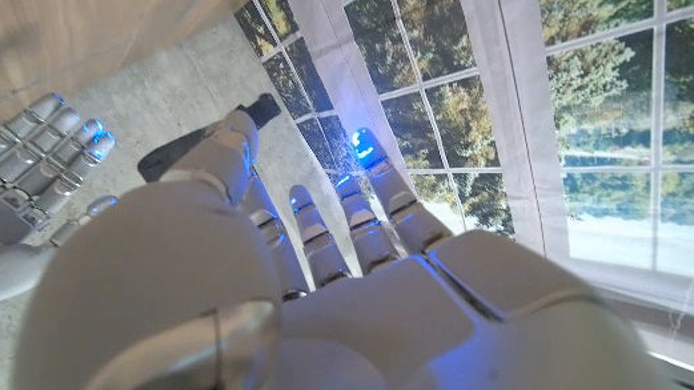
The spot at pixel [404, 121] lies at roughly 70.2 centimetres from the camera.
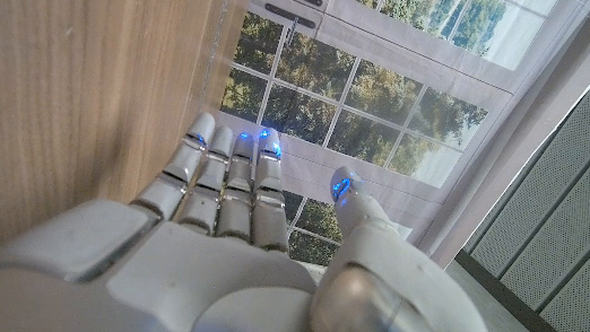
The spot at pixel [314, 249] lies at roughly 84.4 centimetres from the camera.
